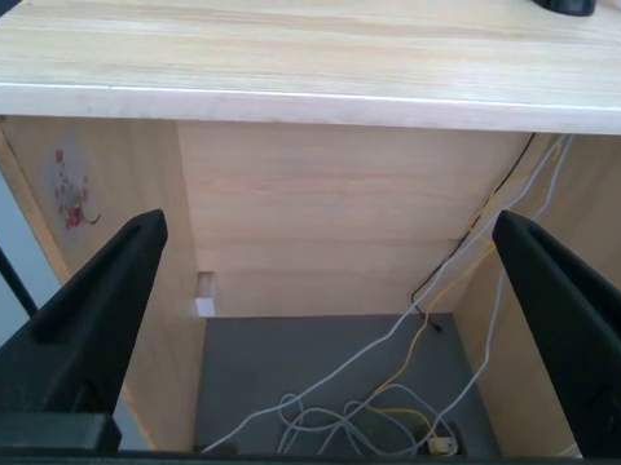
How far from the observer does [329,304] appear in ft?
3.80

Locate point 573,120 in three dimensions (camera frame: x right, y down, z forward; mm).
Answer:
(176, -75, 291)

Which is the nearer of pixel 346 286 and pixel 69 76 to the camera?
pixel 69 76

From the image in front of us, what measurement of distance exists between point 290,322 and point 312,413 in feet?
0.80

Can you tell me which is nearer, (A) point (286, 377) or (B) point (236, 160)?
(B) point (236, 160)

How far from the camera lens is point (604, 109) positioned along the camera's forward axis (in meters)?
0.29

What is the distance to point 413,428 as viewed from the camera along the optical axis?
3.337 feet

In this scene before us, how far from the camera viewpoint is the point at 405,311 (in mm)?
1211

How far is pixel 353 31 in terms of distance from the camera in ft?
1.11

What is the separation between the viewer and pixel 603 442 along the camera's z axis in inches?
3.40

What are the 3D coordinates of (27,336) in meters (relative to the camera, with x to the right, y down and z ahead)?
(-0.054, 0.020, 0.080)

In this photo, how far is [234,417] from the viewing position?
98.2 centimetres

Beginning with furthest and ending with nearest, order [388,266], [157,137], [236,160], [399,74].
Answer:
[388,266] > [236,160] > [157,137] > [399,74]

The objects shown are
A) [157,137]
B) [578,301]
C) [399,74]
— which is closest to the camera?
[578,301]

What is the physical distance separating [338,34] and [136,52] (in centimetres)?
14.8

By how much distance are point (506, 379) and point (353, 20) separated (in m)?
0.93

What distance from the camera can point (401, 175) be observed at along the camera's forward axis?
86.3cm

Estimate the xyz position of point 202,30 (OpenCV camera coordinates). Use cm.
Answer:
(-8.2, -15.2, 32.1)

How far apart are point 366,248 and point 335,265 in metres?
0.09

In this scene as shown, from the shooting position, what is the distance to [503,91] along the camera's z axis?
289 mm

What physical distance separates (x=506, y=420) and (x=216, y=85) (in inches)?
40.99

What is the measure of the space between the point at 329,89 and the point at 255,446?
2.986 ft

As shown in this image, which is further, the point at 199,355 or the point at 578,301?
the point at 199,355
